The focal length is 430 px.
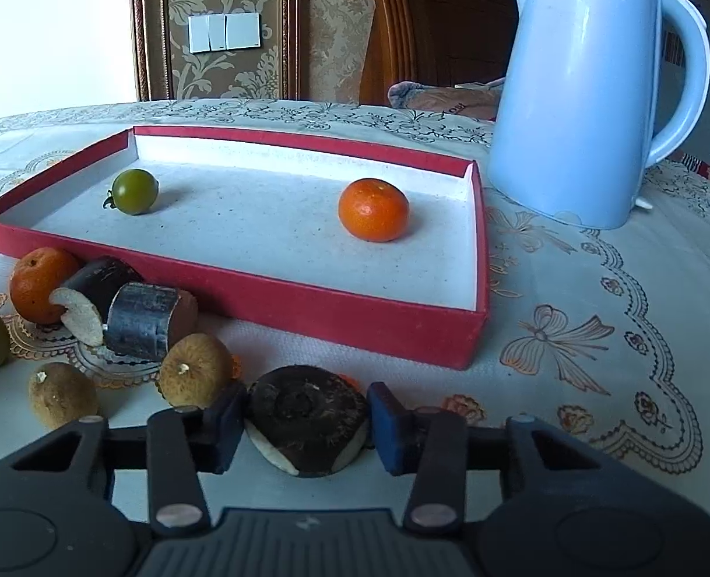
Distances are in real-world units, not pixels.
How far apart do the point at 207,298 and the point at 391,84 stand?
3.536 ft

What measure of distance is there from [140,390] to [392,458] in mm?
119

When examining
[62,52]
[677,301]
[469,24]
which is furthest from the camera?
[469,24]

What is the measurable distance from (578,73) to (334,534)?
1.156 feet

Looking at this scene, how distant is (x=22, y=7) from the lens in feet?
1.886

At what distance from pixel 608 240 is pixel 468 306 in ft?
0.594

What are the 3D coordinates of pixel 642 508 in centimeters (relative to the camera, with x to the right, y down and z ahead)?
(4.8, 3.5, 5.2)

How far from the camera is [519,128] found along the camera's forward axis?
33.5cm

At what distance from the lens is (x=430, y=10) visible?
108.8 centimetres

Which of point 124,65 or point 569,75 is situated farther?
point 124,65

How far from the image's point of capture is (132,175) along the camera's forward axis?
0.270 metres

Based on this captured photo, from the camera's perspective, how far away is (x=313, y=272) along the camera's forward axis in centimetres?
23.9

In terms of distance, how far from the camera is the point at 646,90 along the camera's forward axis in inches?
10.81

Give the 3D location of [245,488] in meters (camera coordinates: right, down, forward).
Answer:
(-0.035, 0.068, 0.133)

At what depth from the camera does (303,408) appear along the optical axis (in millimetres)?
129

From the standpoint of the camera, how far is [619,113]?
28.3 cm

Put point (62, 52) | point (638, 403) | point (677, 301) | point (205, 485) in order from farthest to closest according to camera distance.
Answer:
point (62, 52)
point (677, 301)
point (638, 403)
point (205, 485)

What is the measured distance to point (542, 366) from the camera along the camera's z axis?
194 mm

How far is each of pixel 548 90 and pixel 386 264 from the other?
0.683ft

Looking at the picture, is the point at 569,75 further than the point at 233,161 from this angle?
No

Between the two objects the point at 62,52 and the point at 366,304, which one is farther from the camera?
the point at 62,52

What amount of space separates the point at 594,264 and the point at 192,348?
0.265 metres

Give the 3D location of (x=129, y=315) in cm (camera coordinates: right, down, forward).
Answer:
(-9.2, 1.1, 16.1)
